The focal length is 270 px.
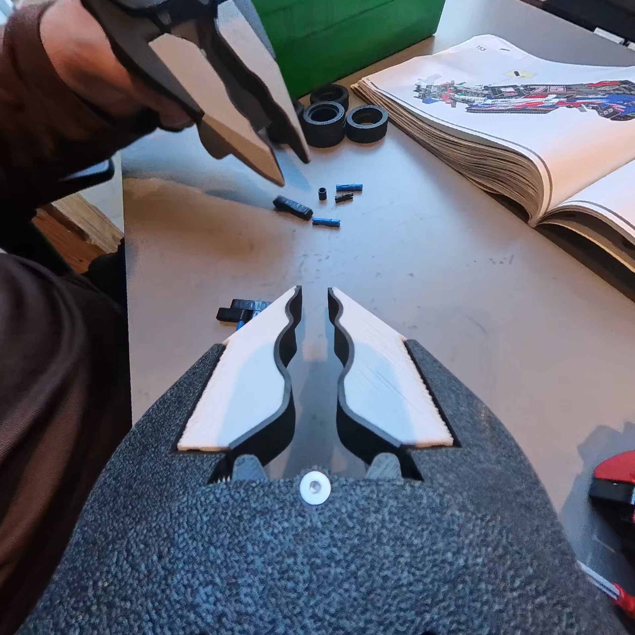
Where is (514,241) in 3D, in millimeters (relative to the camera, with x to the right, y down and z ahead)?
(149, -58, 202)

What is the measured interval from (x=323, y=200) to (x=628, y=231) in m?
0.20

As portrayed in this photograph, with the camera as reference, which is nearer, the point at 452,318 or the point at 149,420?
the point at 149,420

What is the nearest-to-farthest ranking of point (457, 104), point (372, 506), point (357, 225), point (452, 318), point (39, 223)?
point (372, 506)
point (452, 318)
point (357, 225)
point (457, 104)
point (39, 223)

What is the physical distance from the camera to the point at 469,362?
16.6 cm

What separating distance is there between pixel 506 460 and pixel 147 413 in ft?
0.29

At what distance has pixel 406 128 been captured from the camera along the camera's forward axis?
0.880 feet

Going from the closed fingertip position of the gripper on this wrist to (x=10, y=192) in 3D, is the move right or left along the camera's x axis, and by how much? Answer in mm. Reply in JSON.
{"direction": "left", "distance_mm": 323}

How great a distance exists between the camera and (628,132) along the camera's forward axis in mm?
194

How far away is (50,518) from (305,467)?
7.41 inches

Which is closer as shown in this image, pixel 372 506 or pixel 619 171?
pixel 372 506

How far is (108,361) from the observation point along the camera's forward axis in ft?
0.81

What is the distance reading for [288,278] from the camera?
20.8cm

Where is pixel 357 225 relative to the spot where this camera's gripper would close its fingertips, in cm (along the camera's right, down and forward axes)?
(3.4, -6.4, 7.3)

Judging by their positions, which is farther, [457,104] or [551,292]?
[457,104]

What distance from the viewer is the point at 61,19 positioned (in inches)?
6.89

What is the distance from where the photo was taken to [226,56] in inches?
7.01

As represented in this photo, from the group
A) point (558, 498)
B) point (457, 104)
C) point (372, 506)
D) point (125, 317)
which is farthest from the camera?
point (125, 317)

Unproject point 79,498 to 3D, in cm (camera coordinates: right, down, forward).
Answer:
(-17.8, 13.5, 19.9)

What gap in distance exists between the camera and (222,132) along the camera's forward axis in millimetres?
175

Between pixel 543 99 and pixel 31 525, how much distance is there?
1.658 feet

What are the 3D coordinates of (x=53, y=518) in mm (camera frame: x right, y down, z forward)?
(-184, 140, 185)

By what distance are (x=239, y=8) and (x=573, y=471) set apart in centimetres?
33.6

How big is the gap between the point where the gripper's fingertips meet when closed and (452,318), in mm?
96

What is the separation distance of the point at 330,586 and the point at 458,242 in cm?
22.2

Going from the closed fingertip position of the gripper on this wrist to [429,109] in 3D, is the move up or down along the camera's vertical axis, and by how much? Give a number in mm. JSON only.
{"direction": "up", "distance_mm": 183}

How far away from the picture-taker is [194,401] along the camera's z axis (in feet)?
0.24
